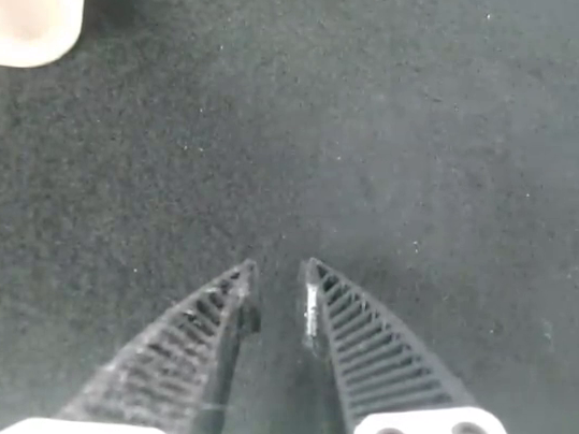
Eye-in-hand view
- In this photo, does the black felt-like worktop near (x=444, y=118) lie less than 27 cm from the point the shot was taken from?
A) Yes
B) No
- A) Yes
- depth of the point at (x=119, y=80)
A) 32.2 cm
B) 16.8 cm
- B) 16.8 cm
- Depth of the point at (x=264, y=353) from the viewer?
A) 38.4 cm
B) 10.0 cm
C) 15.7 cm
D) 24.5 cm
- C) 15.7 cm
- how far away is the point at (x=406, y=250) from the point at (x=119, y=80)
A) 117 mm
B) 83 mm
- A) 117 mm
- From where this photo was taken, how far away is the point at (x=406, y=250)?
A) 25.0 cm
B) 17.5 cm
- B) 17.5 cm
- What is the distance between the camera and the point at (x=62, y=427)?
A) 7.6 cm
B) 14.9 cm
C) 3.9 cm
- A) 7.6 cm
